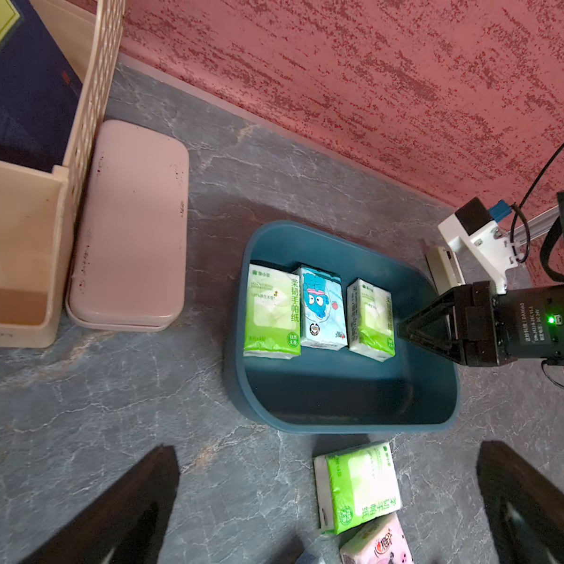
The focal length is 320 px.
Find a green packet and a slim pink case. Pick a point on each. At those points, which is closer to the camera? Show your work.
Green packet: pixel (358, 494), depth ~ 26.6 cm
Slim pink case: pixel (127, 280), depth ~ 22.4 cm
Depths: 22.4 < 26.6
Answer: slim pink case
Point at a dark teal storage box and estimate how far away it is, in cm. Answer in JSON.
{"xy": [327, 390], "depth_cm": 31.4}
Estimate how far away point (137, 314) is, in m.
0.22
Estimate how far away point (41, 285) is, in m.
0.21
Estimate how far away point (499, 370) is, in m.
0.52
